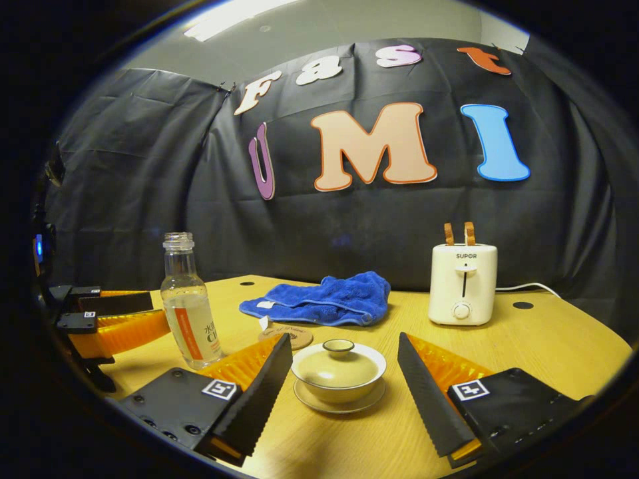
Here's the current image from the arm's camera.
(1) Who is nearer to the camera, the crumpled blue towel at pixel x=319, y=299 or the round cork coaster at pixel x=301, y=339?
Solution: The round cork coaster, by the look of it.
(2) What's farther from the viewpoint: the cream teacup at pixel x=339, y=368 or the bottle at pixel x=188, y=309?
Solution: The bottle is deeper.
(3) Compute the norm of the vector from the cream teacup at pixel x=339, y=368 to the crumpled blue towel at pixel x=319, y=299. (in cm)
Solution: About 27.7 centimeters, straight-line.
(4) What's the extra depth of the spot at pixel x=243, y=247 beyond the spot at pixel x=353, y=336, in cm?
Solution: Depth difference is 55.0 centimeters.
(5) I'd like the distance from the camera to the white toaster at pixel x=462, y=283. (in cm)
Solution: 31.0 centimeters, roughly.
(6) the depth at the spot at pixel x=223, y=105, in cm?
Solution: Roughly 97.0 centimeters from the viewpoint.
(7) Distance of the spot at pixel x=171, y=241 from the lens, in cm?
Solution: 21.8 centimeters.
